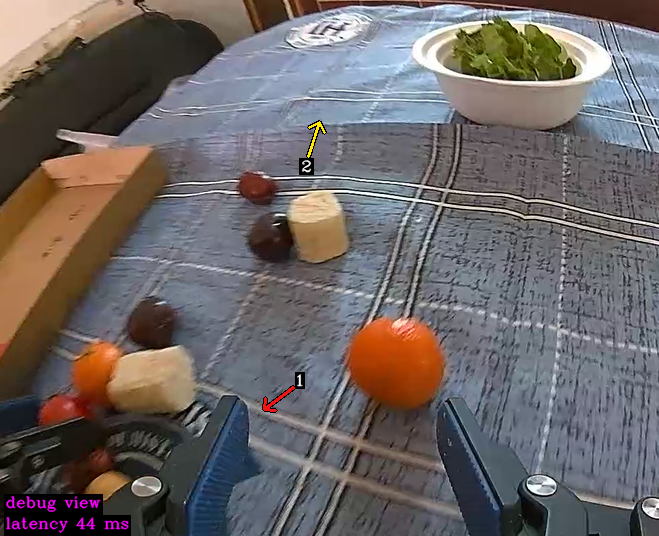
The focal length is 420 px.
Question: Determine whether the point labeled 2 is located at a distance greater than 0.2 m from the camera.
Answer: yes

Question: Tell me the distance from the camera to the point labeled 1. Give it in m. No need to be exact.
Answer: 0.17 m

